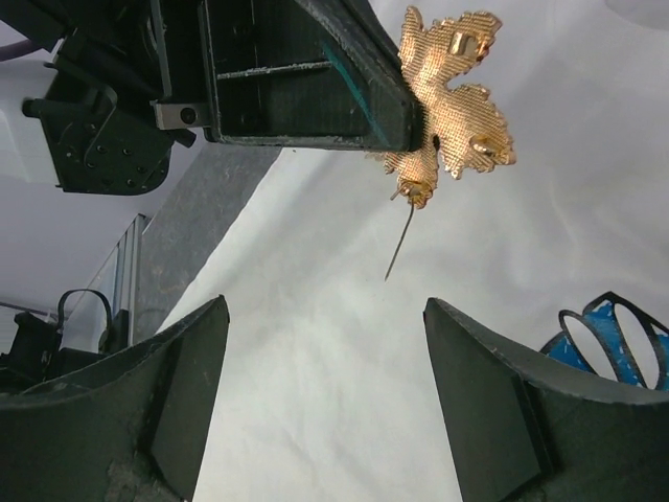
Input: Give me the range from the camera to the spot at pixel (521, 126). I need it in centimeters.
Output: 21.9 centimeters.
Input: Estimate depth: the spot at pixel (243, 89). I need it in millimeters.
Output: Somewhere near 150 millimeters.
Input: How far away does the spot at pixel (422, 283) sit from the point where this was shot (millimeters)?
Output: The spot at pixel (422, 283) sits about 229 millimeters away.
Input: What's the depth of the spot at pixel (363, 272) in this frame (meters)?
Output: Estimated at 0.266 meters.
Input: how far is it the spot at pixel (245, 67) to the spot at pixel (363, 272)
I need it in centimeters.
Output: Somewhere around 15.2 centimeters.
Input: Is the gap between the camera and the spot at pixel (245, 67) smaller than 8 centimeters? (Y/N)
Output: N.
